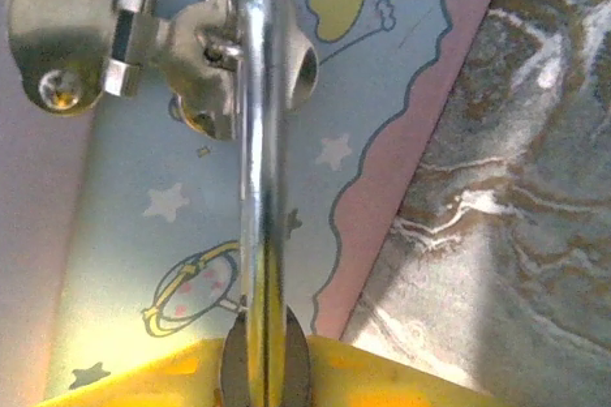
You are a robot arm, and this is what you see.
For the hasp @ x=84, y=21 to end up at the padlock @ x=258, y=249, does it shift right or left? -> Right
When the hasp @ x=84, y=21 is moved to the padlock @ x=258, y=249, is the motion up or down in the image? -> Down
